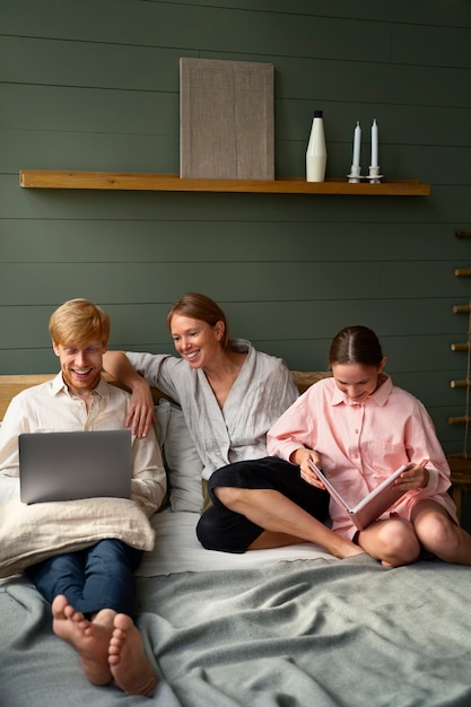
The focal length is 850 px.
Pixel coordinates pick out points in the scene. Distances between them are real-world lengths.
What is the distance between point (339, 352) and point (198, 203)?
964mm

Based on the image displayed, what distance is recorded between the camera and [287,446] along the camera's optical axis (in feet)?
9.20

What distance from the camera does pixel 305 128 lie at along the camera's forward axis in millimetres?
3312

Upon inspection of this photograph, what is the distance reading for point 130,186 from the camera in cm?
306

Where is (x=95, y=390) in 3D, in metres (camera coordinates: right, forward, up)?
(-0.46, 2.79, -0.12)

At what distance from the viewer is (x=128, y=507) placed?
97.2 inches

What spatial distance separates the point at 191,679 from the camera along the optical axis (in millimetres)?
1864

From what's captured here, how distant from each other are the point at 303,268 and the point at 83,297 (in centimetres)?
88

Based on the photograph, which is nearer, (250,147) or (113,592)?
(113,592)

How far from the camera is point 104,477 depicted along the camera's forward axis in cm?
250

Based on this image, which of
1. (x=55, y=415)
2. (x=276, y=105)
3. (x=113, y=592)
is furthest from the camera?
(x=276, y=105)

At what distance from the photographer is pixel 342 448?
2.78 m

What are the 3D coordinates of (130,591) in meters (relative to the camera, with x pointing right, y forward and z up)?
(-0.27, 2.19, -0.61)

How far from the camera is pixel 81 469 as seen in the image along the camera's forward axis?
2471mm

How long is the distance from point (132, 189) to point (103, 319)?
0.61 m

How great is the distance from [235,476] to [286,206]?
1.17 metres

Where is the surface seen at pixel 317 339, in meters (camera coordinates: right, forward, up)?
(0.33, 3.45, 0.06)

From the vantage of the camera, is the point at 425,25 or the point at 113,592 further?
the point at 425,25

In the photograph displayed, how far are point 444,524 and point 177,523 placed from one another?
887 mm

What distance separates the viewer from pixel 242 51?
3.21 m

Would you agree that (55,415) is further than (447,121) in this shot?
No

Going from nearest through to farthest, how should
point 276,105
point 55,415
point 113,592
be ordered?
point 113,592
point 55,415
point 276,105

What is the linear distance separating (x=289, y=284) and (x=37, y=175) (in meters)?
1.05
